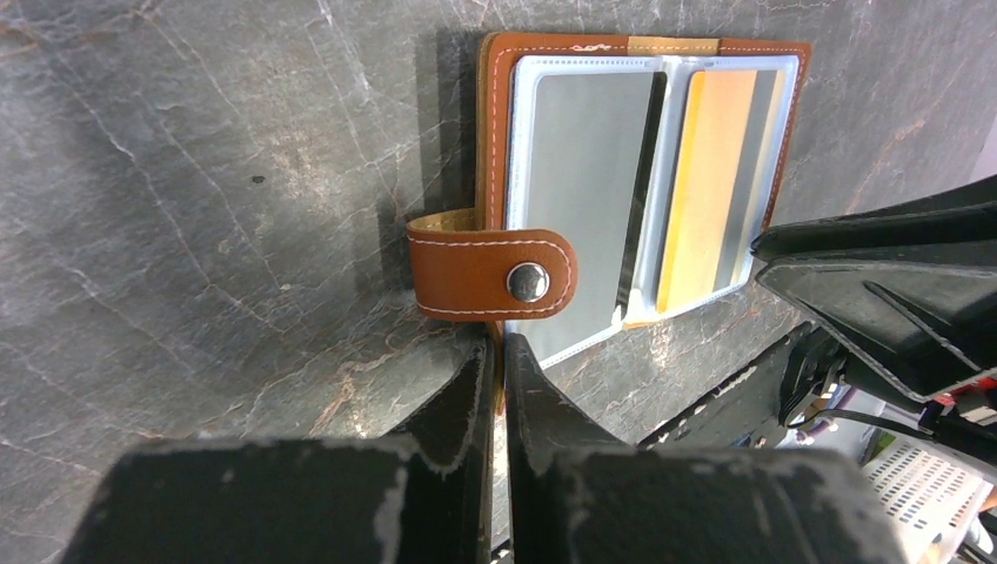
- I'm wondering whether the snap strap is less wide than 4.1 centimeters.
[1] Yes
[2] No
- 1
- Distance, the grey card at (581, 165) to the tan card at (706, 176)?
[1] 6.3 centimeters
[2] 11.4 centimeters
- 1
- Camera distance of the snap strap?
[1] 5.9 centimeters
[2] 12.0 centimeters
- 2
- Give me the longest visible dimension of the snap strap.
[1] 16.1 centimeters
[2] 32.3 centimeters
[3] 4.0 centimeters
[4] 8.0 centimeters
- 3
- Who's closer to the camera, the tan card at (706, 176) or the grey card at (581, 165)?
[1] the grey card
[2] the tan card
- 1
